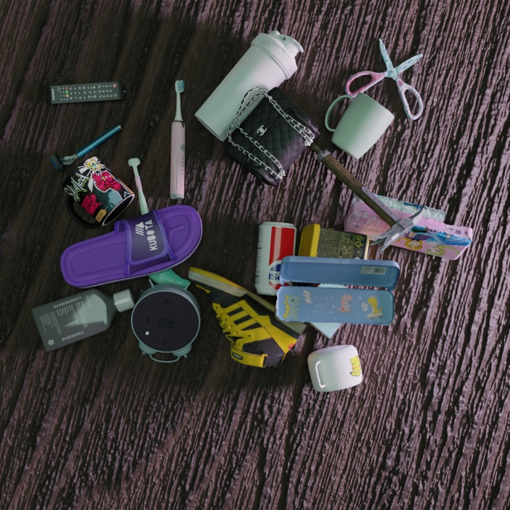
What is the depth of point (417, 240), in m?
1.19
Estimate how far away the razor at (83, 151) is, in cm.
120.5
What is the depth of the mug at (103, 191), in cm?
118.0
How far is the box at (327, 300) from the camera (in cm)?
113.1
